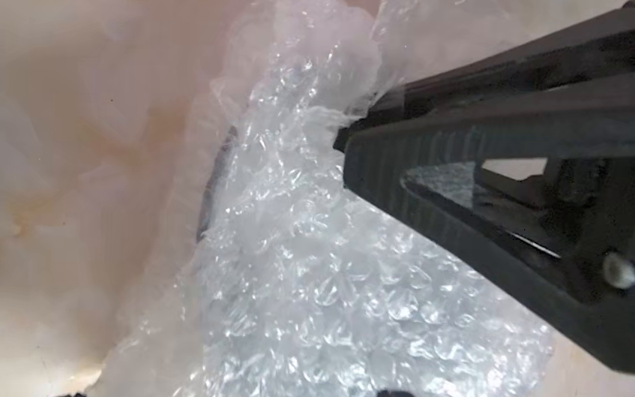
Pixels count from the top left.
(1) Which one's further back, the spot at pixel (4, 302) or the spot at pixel (591, 82)?
Solution: the spot at pixel (4, 302)
(2) Distance of the spot at pixel (34, 85) from the lens?
Solution: 147mm
(3) Is the spot at pixel (413, 118) less than 200mm from the camera? Write 1 for yes and 0 for no.
Solution: 1
(4) Tell me the distance between the camera and the spot at pixel (45, 151).
Solution: 151mm
(5) Work out how far the spot at pixel (563, 52) is from the camera's viewpoint.
Solution: 136mm
